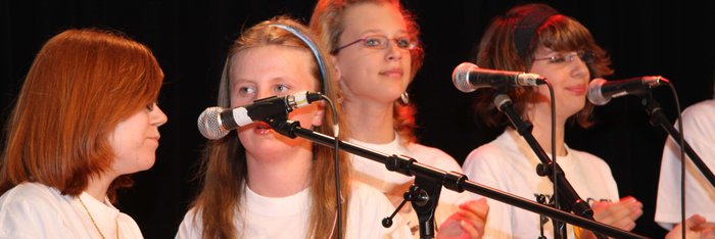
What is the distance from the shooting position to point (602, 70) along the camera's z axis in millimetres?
7586

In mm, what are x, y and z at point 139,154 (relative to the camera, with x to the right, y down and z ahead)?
(-580, 94, 5176)

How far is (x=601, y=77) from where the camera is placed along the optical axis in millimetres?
7691

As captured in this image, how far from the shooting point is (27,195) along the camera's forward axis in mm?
4723

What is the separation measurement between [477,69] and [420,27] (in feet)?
10.4

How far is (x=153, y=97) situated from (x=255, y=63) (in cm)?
57

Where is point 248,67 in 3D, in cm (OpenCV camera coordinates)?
(-32, -15, 576)

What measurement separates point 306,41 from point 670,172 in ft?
6.72

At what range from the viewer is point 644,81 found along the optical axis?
5.59 metres

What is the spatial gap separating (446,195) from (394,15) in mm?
687

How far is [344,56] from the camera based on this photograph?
6.92 metres

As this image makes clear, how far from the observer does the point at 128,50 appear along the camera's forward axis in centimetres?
519

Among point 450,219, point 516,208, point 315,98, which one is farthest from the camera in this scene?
point 516,208

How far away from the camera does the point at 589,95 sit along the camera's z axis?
602 cm

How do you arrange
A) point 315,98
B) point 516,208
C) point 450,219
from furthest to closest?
point 516,208
point 450,219
point 315,98

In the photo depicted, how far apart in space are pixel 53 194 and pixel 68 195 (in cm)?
7

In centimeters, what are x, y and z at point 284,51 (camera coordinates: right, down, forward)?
(-22, -20, 584)

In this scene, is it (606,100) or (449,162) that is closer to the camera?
(606,100)

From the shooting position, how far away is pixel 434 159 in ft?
22.8

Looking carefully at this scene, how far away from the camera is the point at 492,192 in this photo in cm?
421

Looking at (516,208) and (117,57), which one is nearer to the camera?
(117,57)

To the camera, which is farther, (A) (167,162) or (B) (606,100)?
(A) (167,162)

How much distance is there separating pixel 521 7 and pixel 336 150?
347 centimetres
